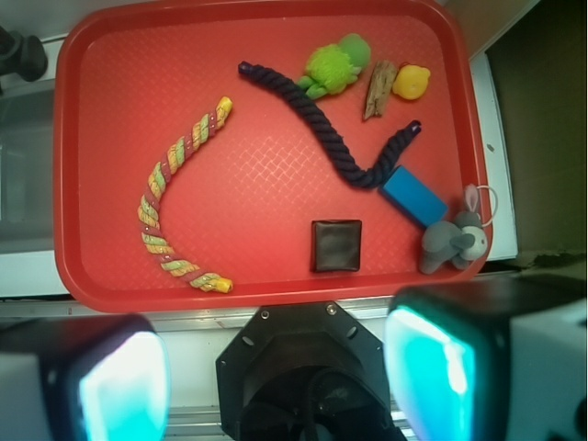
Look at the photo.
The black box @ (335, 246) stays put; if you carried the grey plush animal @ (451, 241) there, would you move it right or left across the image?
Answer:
left
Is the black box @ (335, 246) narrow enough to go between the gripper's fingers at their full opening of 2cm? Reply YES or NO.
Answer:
NO
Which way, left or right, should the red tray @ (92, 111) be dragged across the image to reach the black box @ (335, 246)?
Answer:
right
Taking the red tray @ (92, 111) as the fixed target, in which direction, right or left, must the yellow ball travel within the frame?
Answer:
left
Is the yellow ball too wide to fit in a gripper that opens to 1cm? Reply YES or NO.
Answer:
YES
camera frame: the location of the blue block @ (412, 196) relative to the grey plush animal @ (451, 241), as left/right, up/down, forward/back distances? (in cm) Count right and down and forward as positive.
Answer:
(-2.1, -4.0, +2.7)
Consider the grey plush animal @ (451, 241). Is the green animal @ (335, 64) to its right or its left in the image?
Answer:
left
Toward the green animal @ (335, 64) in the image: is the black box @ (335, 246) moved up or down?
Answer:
up
